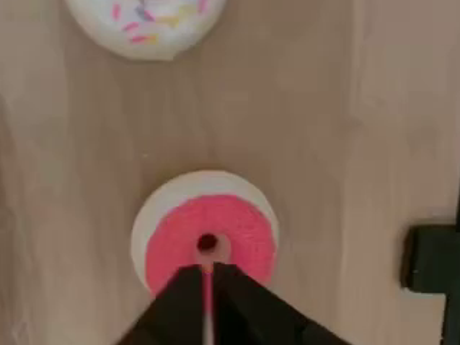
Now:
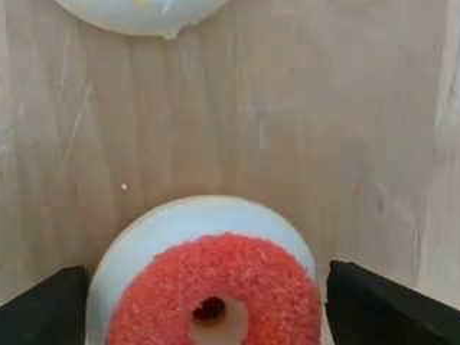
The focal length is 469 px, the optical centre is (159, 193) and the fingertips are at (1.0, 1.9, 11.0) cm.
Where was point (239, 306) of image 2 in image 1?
[225, 238]
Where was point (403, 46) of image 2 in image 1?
[324, 56]
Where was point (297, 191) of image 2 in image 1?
[258, 158]
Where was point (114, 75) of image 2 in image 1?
[135, 85]
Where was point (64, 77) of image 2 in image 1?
[104, 89]
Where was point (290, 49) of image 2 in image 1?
[248, 63]
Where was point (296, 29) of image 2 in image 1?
[252, 49]
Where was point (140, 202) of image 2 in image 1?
[156, 167]
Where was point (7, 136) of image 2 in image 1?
[68, 127]
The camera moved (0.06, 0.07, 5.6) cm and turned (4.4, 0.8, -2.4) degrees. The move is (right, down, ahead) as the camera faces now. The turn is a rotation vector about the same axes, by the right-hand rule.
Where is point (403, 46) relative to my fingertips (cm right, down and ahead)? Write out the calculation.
Same point in image 1: (324, 56)
Lens distortion: small
Corrected for the turn = (324, 56) rotated by (-4.4, -0.8, 2.4) degrees = (318, 102)
Disparity in x = 318 - 403 = -85 px
Pixels from centre = 318 - 159 = 159 px
Depth = (focal length · move right - pixels from centre · move ahead) / disparity = (469 · 0.06 - 159 · 5.6) / (-85) = (28.14 - 890.4) / (-85) = -862.26 / (-85) = 10.1 cm
Right of the camera = (x - centre x) · depth / focal length = (403 - 159) · 10.1 / 469 = 5.3 cm
Down from the camera = (y - centre y) · depth / focal length = (46 - 193) · 10.1 / 469 = -3.2 cm
Offset = (right, down, depth) - fingertips = (5.3, -3.2, 10.1) - (1.0, 1.9, 11.0) = (4.3, -5.1, -0.9) cm
Would closing now pinch that exact spot? no
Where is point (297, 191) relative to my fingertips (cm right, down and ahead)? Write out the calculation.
Same point in image 1: (258, 158)
Lens distortion: small
Corrected for the turn = (258, 158) rotated by (-4.4, -0.8, 2.4) degrees = (252, 198)
Disparity in x = 252 - 297 = -45 px
Pixels from centre = 252 - 159 = 93 px
Depth = (focal length · move right - pixels from centre · move ahead) / disparity = (469 · 0.06 - 93 · 5.6) / (-45) = (28.14 - 520.8) / (-45) = -492.66 / (-45) = 10.9 cm
Right of the camera = (x - centre x) · depth / focal length = (297 - 159) · 10.9 / 469 = 3.2 cm
Down from the camera = (y - centre y) · depth / focal length = (191 - 193) · 10.9 / 469 = 0.0 cm
Offset = (right, down, depth) - fingertips = (3.2, 0.0, 10.9) - (1.0, 1.9, 11.0) = (2.2, -1.9, -0.1) cm
Would closing now pinch that exact spot? no
